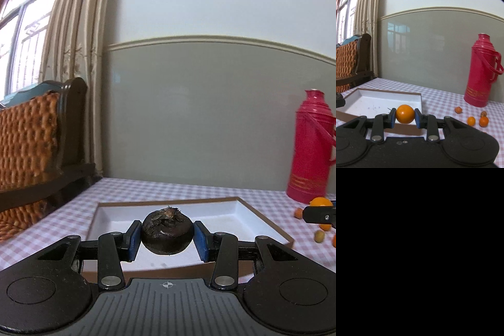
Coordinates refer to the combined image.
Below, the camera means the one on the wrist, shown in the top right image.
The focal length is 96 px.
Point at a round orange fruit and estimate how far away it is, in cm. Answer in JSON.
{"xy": [405, 114], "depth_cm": 11.7}
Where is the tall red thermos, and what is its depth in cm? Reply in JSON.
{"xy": [482, 72], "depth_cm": 31.2}
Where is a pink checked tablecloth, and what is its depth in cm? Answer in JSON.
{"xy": [440, 98], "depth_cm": 45.5}
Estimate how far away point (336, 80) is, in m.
0.462
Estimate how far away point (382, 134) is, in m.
0.061
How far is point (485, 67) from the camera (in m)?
0.294
